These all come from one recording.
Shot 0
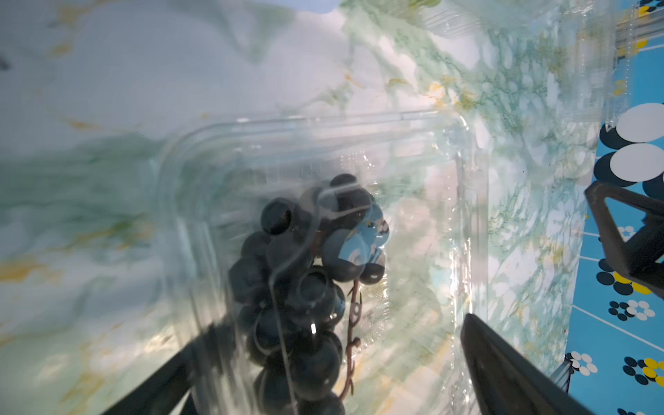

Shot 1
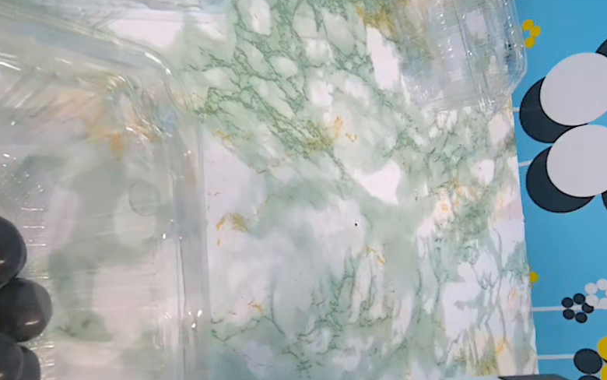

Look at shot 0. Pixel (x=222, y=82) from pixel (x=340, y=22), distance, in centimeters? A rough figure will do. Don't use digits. Eight centimetres
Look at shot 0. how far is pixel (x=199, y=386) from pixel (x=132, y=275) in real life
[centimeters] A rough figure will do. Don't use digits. Five centimetres
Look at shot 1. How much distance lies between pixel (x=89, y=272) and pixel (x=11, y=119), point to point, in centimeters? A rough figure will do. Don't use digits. Six centimetres
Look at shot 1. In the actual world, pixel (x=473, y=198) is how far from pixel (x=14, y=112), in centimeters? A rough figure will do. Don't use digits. Forty-five centimetres
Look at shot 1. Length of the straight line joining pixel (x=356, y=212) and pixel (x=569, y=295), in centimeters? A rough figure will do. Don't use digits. Forty-five centimetres
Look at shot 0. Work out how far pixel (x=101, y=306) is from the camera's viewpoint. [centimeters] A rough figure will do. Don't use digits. Ten centimetres
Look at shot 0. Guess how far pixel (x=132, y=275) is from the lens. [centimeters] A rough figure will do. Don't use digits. Ten centimetres
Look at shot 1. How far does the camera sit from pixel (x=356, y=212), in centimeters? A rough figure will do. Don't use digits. Thirty-six centimetres
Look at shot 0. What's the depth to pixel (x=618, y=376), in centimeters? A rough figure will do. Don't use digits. Fifty-one centimetres
